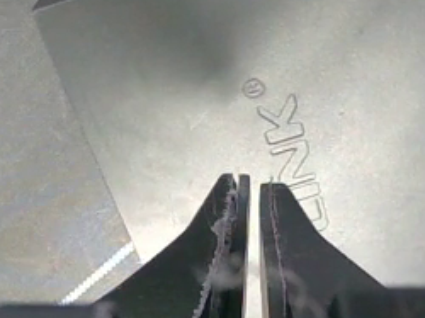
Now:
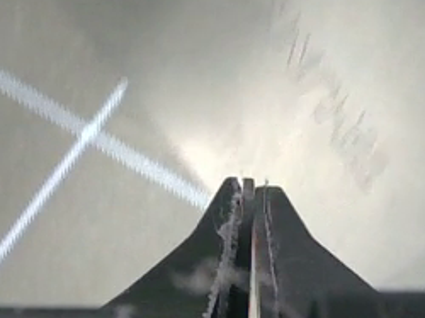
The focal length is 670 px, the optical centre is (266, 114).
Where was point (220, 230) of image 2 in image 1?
on the gripper
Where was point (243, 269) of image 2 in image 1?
on the gripper
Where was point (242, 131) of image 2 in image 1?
out of view
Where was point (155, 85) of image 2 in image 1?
out of view
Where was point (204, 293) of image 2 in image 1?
on the gripper
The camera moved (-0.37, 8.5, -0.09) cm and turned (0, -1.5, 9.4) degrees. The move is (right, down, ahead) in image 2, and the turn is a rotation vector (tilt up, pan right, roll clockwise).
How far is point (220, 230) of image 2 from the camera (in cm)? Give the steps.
Same point in image 1: it moves with the camera, so can't triangulate
Estimated depth: about 11.1 cm
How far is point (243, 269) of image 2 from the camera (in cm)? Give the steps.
Same point in image 1: it moves with the camera, so can't triangulate
Estimated depth: about 9.4 cm
